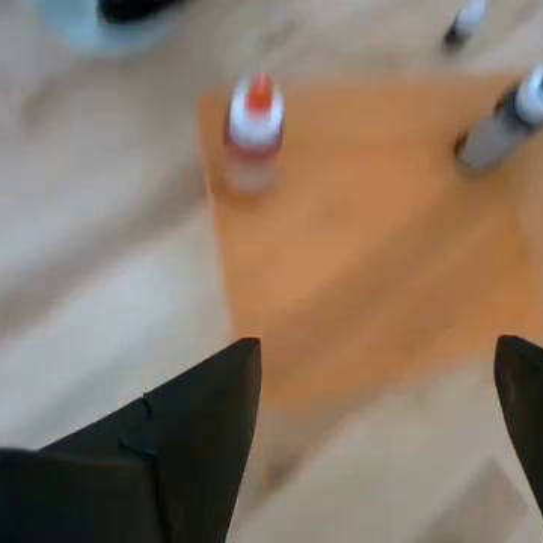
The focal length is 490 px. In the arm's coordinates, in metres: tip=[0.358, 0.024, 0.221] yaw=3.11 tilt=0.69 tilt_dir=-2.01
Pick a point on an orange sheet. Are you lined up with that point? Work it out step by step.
Orange sheet: pixel (397, 261)
Spot straight below the gripper: (247, 397)
Error right in the image ≈ 0.105 m
Error up in the image ≈ 0.098 m
Image right, in the arm's axes = (cos(yaw), sin(yaw)) = (cos(3.11), sin(3.11)) = (-1.000, 0.032)
Image up, in the arm's axes = (-sin(yaw), cos(yaw)) = (-0.032, -1.000)
Move = error right · image right + error up · image up = 0.105 · (-1.000, 0.032) + 0.098 · (-0.032, -1.000) = (-0.108, -0.095) m
Target = tip + move = (0.358, 0.024) + (-0.108, -0.095) = (0.250, -0.071) m
Distance to move = √((-0.108)² + (-0.095)²) = 0.144 m
Lined up (within 0.02 m)? 0.144 ≥ 0.02, so no
